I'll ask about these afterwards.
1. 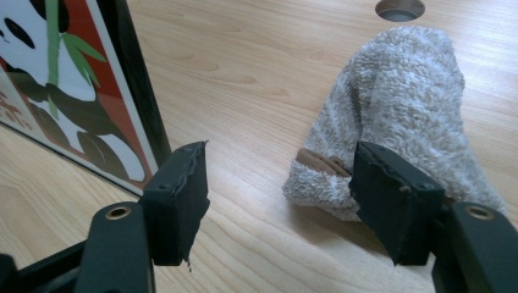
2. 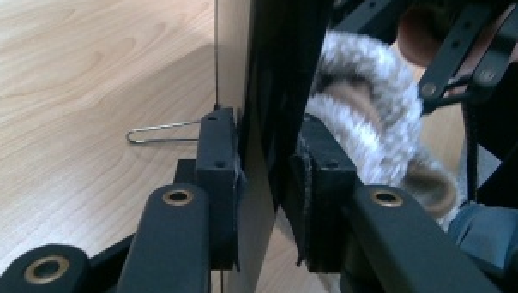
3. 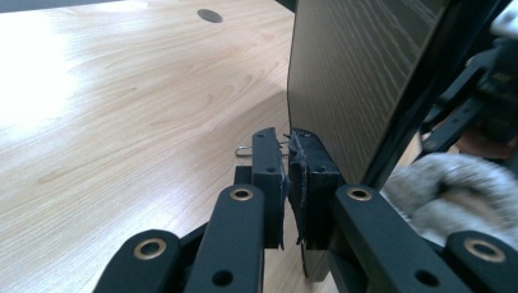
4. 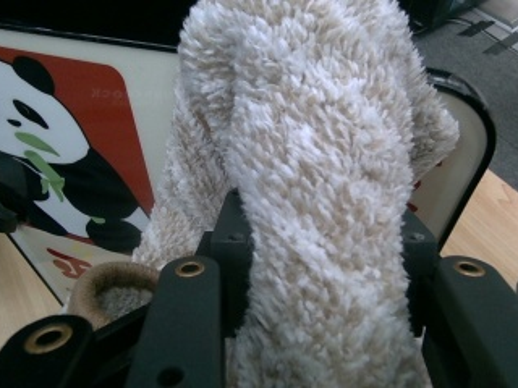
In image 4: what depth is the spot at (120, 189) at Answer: 8.2 in
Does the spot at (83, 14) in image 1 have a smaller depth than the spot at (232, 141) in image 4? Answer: no
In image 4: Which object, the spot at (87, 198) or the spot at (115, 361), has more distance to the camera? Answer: the spot at (87, 198)
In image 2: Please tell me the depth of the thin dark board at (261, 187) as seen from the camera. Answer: 3.6 in
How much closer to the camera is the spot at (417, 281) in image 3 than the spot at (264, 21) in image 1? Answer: 10.6 in
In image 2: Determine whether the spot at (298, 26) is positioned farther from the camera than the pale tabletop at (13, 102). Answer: no
